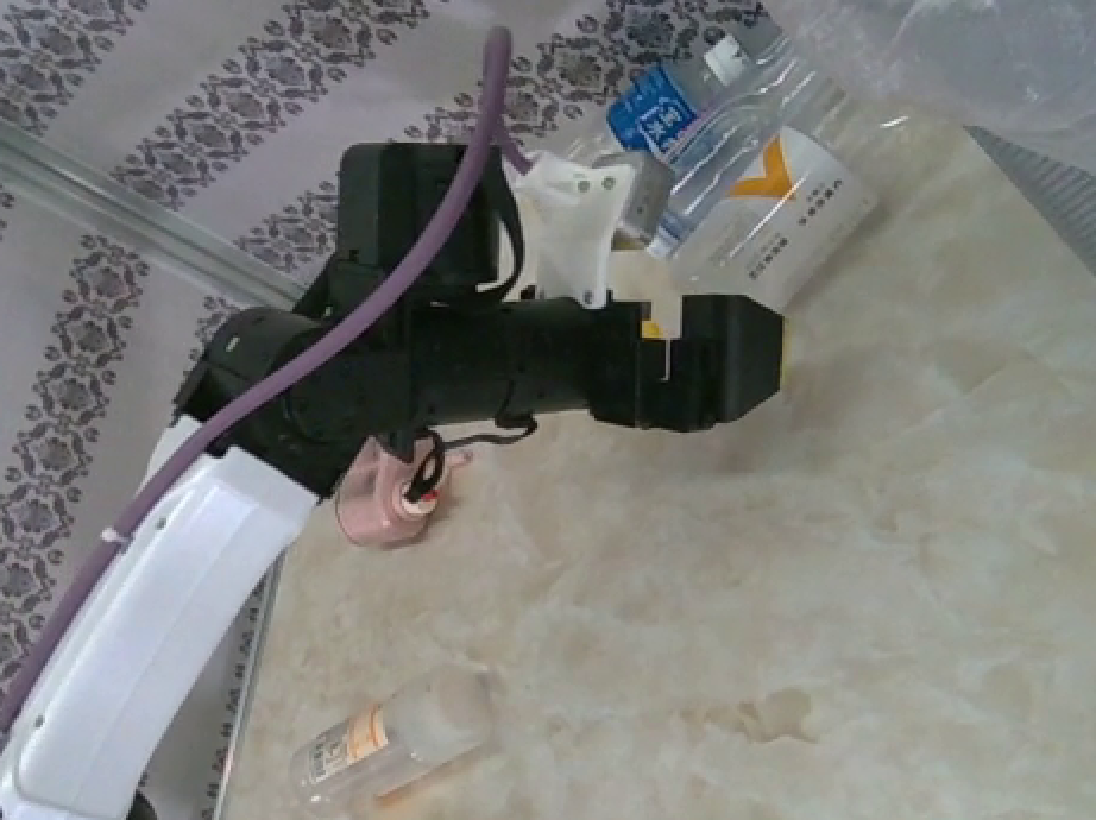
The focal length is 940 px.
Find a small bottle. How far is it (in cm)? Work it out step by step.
Location: (436, 721)
Edges: (376, 705), (414, 779)
Span in pixels = √((414 - 376)² + (779 - 705)²) = 83 px
Actual span ≈ 5.5 cm
Depth = focal length × actual span / span in pixels = 940 × 5.5 / 83 = 62.3 cm
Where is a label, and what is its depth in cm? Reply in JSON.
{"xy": [353, 740], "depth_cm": 62.7}
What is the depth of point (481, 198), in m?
0.391
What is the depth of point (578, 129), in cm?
70.4
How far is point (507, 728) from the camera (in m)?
0.606
